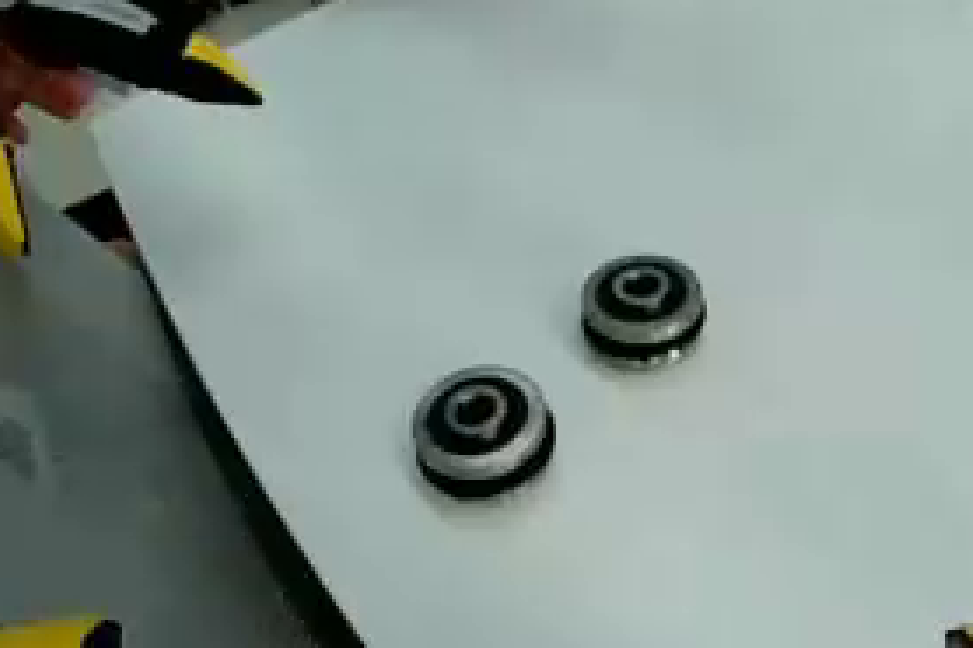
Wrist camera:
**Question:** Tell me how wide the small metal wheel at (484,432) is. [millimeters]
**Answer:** 43 mm

